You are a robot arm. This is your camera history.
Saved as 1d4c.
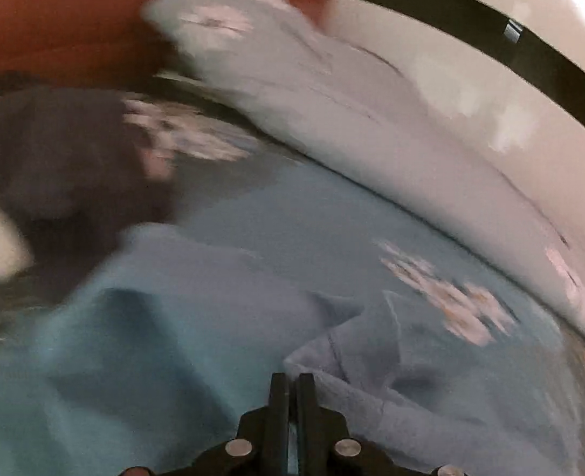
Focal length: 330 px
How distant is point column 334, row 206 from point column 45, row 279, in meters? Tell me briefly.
That's roughly 0.385 m.
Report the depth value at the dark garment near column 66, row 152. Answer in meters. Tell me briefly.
Depth: 0.236 m.
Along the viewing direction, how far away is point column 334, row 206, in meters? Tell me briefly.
That's 0.485 m.
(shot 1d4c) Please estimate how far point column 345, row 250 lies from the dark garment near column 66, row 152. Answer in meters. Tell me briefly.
Straight line: 0.325 m.
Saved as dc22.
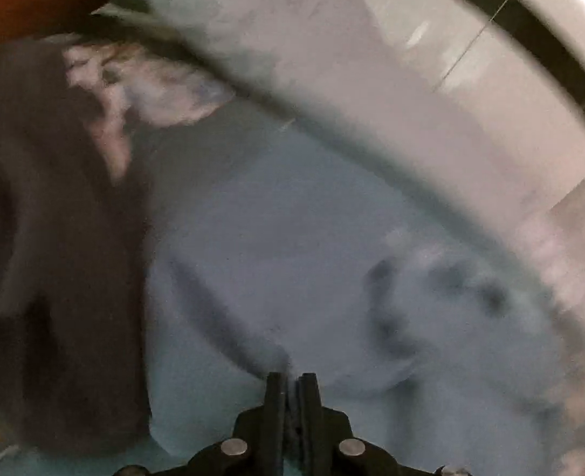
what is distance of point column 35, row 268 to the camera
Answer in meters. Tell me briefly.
Depth: 0.097 m.
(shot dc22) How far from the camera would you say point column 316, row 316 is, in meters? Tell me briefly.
I'd estimate 0.240 m.
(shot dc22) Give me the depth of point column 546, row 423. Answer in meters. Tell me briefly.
I'd estimate 0.293 m.
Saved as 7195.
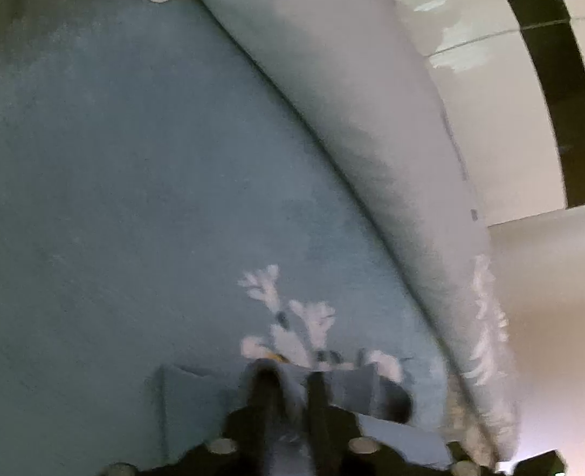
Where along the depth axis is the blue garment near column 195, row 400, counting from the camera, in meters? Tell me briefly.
I'd estimate 0.124 m.
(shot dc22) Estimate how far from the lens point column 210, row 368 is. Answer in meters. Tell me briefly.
Close to 0.134 m.
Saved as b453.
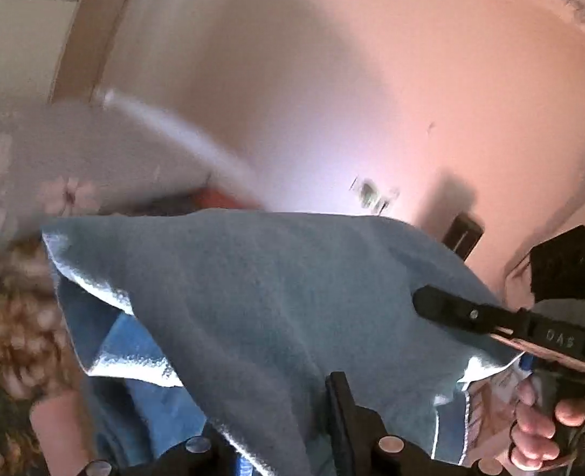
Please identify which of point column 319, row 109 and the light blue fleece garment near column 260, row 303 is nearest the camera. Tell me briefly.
The light blue fleece garment near column 260, row 303 is closer.
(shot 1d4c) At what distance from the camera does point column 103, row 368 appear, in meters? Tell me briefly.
It's 0.179 m away.
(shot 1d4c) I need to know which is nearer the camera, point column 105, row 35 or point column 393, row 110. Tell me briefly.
That would be point column 105, row 35.
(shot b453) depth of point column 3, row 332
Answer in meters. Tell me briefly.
0.306 m from the camera.
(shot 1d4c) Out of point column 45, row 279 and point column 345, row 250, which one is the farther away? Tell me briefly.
Probably point column 345, row 250.
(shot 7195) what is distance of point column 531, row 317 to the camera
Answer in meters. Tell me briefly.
That's 2.157 m.
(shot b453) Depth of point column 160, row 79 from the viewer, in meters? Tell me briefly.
The camera is 2.442 m from point column 160, row 79.
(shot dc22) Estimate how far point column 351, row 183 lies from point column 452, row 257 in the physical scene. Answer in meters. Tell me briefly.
0.178 m
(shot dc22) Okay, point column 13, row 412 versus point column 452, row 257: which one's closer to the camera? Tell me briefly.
Point column 13, row 412.
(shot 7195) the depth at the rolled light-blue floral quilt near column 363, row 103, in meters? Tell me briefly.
0.255 m.
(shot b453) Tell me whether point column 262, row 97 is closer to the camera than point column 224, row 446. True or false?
False.
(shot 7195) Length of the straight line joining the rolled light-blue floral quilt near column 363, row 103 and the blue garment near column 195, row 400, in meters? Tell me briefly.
Roughly 0.244 m.
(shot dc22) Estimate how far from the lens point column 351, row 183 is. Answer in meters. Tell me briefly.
0.423 m from the camera.
